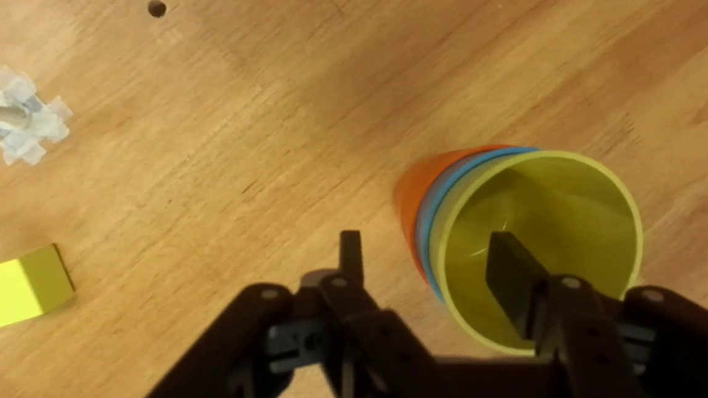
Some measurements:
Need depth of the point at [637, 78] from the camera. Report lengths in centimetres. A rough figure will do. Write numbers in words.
Twenty-nine centimetres.
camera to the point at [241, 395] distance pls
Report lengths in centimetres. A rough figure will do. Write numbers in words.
Nine centimetres.
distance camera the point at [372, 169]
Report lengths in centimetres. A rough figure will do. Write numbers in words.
Twenty-eight centimetres.
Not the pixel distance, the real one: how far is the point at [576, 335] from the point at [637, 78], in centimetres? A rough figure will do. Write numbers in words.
Twenty-five centimetres.
